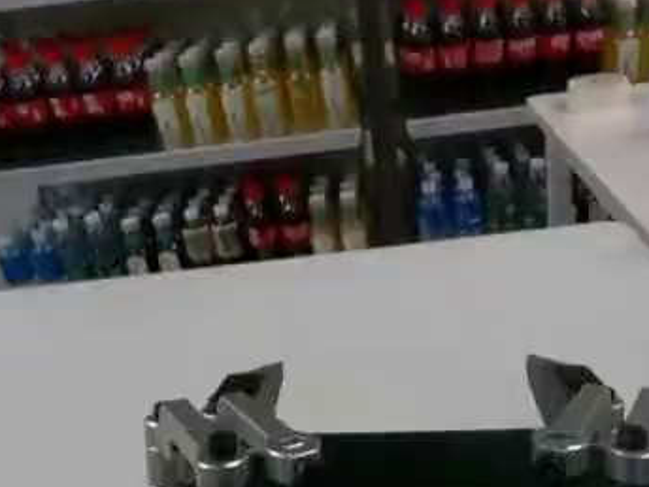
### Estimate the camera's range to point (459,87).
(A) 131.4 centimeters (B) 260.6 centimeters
A

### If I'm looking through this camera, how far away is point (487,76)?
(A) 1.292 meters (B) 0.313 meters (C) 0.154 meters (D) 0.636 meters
A

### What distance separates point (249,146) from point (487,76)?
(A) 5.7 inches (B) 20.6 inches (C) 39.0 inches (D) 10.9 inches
B

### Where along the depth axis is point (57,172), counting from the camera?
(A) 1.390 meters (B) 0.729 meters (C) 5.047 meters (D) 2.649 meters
A

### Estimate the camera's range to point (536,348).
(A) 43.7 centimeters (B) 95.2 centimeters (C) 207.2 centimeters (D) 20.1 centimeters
A

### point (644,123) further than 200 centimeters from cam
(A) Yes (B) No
B

